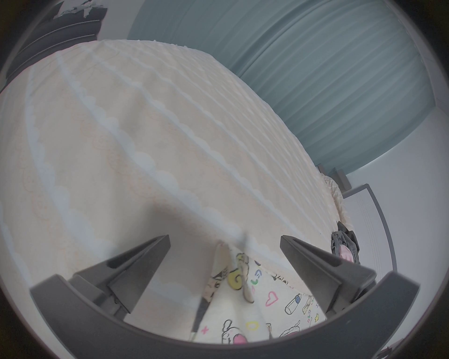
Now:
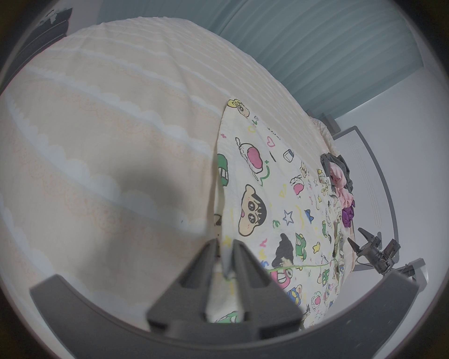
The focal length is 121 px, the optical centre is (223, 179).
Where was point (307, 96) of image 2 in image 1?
[321, 150]
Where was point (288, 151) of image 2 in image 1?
[295, 299]
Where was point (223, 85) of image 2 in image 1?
[217, 196]
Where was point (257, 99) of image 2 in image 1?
[271, 199]
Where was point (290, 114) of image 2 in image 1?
[307, 192]
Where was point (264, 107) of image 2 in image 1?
[279, 212]
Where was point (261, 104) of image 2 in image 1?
[276, 206]
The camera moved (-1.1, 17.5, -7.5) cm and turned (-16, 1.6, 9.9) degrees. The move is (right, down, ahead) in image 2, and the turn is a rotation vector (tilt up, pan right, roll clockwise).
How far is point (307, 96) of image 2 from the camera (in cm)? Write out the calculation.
Same point in image 1: (321, 150)
Lens distortion: too large to triangulate
Depth ≈ 108.1 cm
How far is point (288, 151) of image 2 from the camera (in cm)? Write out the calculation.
Same point in image 1: (295, 299)
Lens distortion: too large to triangulate
Depth ≈ 23.2 cm
